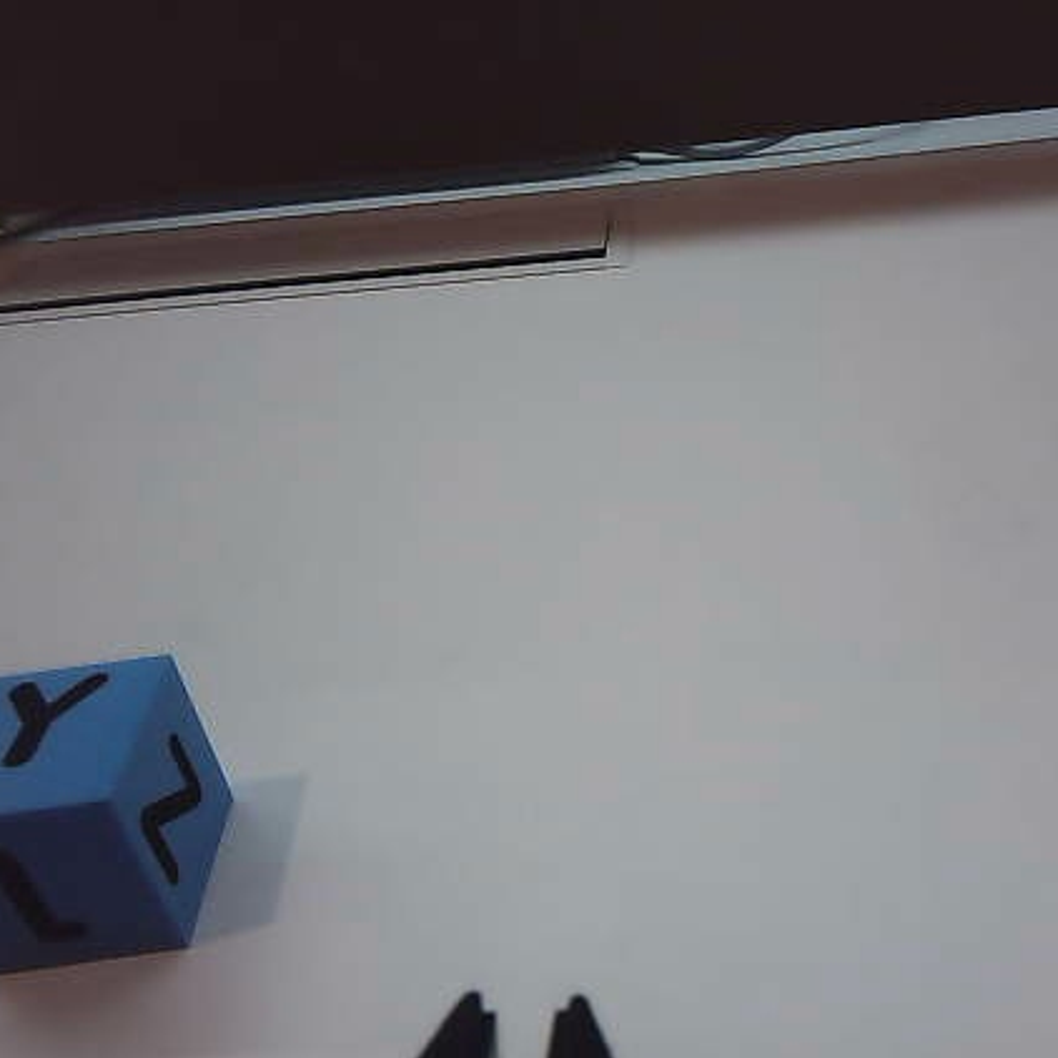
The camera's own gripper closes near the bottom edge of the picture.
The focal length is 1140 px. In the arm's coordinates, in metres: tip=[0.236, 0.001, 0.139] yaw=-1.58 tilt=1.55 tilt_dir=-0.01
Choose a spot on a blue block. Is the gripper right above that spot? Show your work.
Blue block: pixel (53, 826)
Where the gripper would land: below the image
Error right in the image ≈ -0.123 m
Error up in the image ≈ 0.114 m
Image right, in the arm's axes = (cos(yaw), sin(yaw)) = (cos(-1.58), sin(-1.58)) = (-0.009, -1.000)
Image up, in the arm's axes = (-sin(yaw), cos(yaw)) = (1.000, -0.009)
Move = error right · image right + error up · image up = -0.123 · (-0.009, -1.000) + 0.114 · (1.000, -0.009) = (0.115, 0.122) m
New position = tip + move = (0.236, 0.001) + (0.115, 0.122) = (0.351, 0.123) m
Distance to move = √(0.115² + 0.122²) = 0.168 m
Lined up (within 0.02 m)? 0.168 ≥ 0.02, so no
